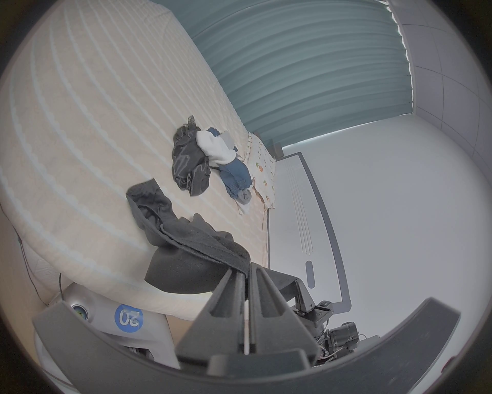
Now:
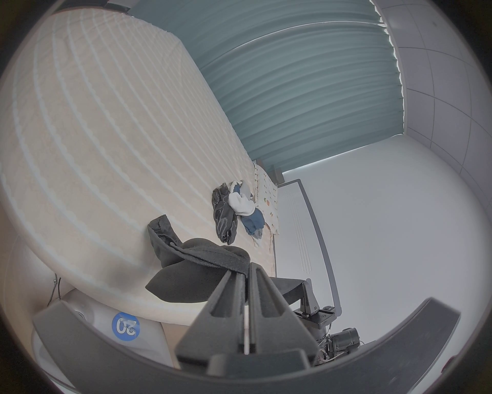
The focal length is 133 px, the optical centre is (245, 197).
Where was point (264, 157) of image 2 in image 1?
[262, 130]
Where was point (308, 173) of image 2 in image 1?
[311, 146]
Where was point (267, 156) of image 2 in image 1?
[265, 128]
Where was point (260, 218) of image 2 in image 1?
[245, 173]
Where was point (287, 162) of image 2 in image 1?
[287, 136]
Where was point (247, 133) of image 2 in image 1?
[242, 102]
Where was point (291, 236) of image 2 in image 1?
[289, 211]
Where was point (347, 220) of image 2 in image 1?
[355, 194]
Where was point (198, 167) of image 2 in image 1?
[162, 99]
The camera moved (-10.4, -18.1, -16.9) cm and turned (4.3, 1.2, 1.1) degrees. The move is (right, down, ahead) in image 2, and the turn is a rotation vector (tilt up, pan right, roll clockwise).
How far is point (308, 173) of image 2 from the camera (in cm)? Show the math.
In image 1: (311, 146)
Lens distortion: too large to triangulate
Estimated depth ≈ 163.4 cm
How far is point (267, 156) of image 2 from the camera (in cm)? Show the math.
In image 1: (265, 128)
Lens distortion: too large to triangulate
Estimated depth ≈ 179.5 cm
